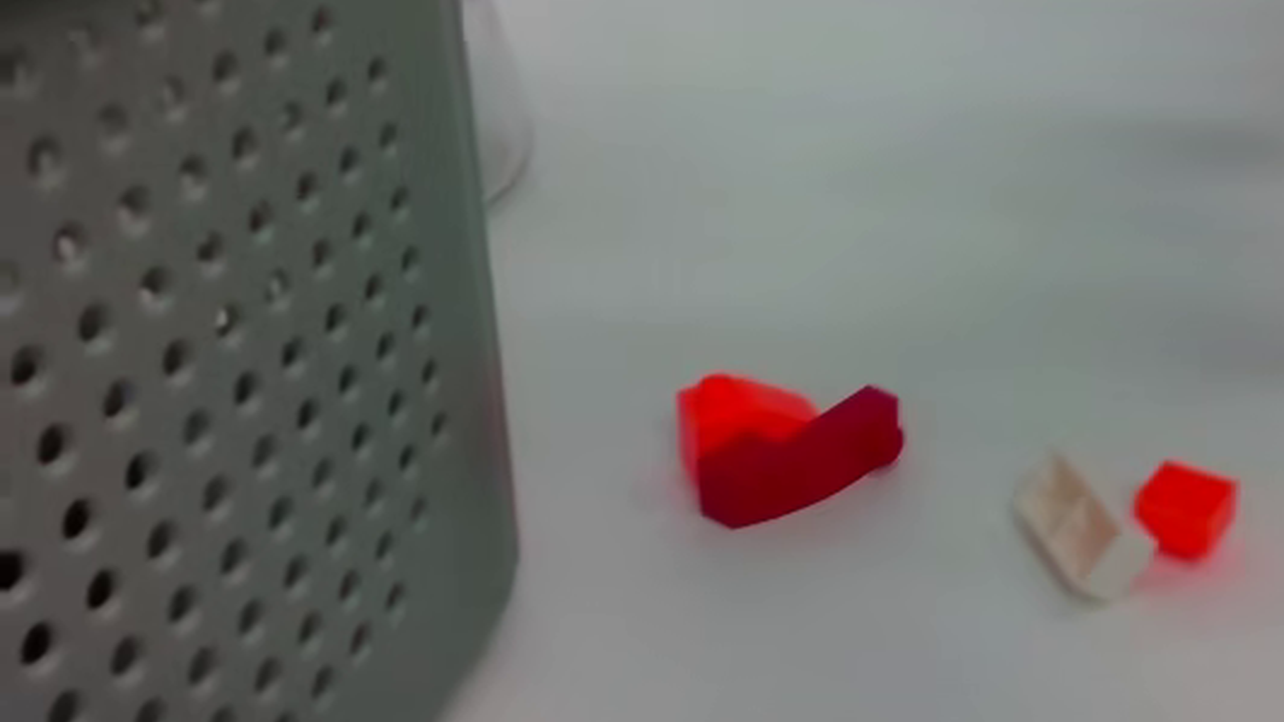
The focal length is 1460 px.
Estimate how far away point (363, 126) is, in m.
0.213
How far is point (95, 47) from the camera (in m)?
0.165
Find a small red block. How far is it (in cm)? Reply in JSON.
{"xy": [1183, 505], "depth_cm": 29.4}
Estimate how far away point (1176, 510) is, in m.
0.293
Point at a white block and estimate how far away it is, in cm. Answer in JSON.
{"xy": [1084, 532], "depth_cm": 29.1}
